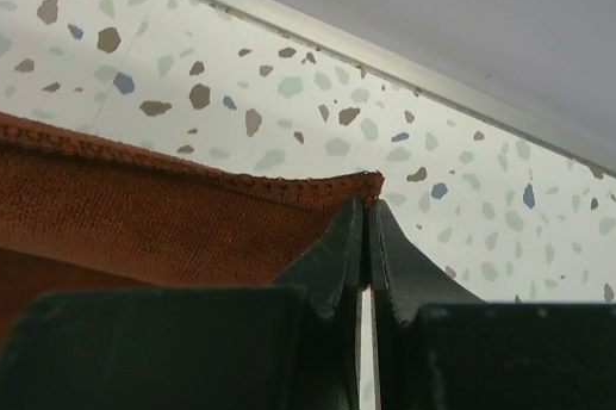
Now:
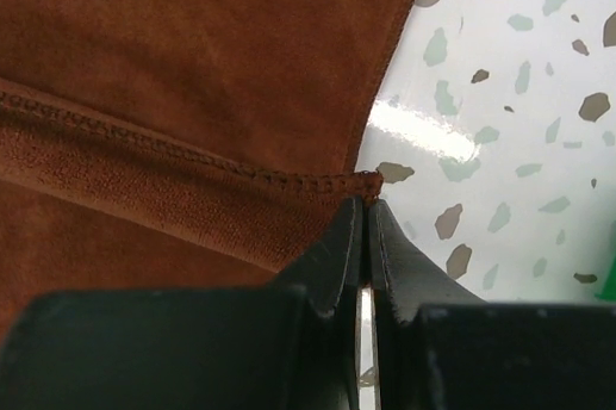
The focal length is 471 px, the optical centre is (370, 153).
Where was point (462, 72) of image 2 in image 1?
hidden
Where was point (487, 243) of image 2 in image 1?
out of view
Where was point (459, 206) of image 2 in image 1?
out of view
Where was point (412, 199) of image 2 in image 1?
out of view
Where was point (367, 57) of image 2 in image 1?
hidden
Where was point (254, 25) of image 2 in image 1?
hidden
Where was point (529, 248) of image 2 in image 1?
out of view
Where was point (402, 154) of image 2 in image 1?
out of view
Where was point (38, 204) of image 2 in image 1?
out of view
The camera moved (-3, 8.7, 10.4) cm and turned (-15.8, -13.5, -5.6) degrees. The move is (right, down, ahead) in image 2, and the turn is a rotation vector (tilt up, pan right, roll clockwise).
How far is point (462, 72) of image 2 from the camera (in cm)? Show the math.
Same point in image 1: hidden, so can't triangulate
Depth by eye ≈ 24.4 cm
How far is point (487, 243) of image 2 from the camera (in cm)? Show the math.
Same point in image 1: out of view, so can't triangulate
Depth by eye ≈ 25.3 cm
